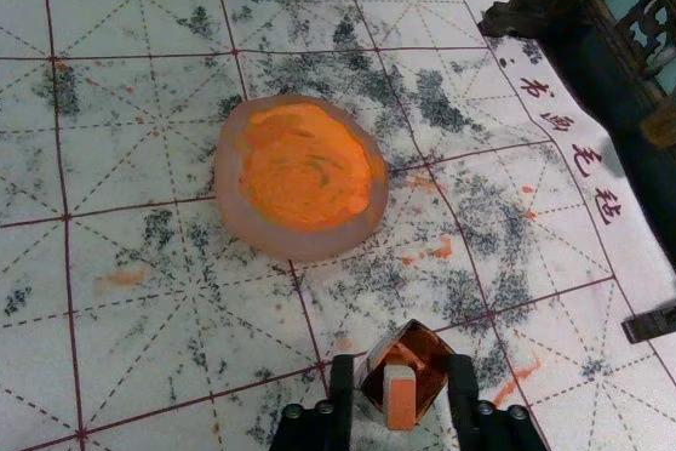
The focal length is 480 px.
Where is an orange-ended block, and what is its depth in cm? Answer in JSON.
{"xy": [397, 376], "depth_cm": 15.0}
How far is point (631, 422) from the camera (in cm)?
25.5
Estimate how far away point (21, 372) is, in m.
0.191
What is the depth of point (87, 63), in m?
0.265
